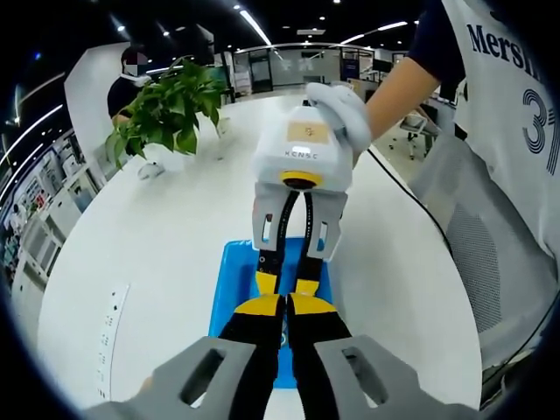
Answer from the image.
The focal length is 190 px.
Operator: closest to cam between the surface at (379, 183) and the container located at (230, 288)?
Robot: The container located at (230, 288) is nearer the lens.
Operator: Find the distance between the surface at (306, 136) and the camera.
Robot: The depth is 10.7 cm.
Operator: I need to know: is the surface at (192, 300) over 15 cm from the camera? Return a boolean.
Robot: True
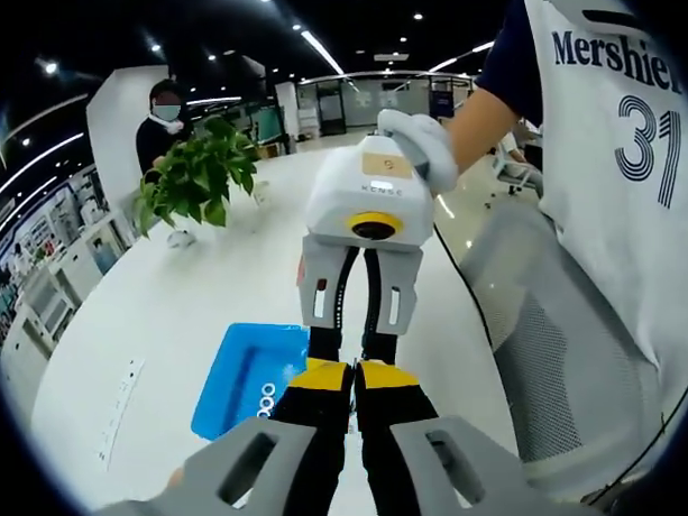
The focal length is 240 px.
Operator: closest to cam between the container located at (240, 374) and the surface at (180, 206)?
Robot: The container located at (240, 374) is nearer the lens.
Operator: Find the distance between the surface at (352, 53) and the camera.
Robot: The depth is 387.2 cm.
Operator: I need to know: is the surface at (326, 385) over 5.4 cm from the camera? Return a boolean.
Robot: True
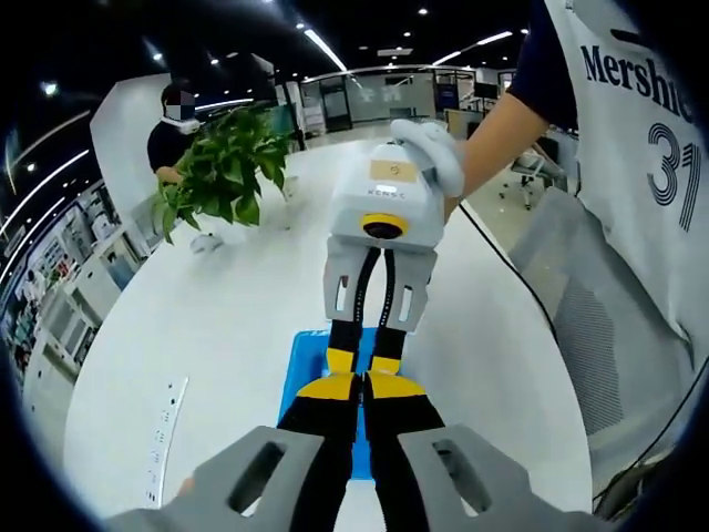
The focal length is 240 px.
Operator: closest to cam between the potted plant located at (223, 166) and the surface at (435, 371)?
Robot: The surface at (435, 371) is nearer the lens.
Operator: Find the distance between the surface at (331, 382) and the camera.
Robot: The depth is 9.6 cm.
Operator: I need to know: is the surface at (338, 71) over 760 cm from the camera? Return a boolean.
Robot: False
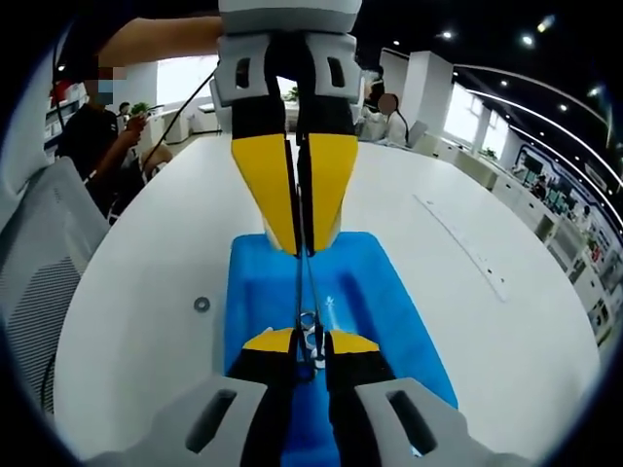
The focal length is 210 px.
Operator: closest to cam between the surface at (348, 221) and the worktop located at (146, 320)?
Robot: The worktop located at (146, 320) is nearer the lens.
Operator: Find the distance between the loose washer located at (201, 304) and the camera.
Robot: The depth is 15.9 cm.
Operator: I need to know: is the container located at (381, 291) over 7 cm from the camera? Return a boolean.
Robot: True
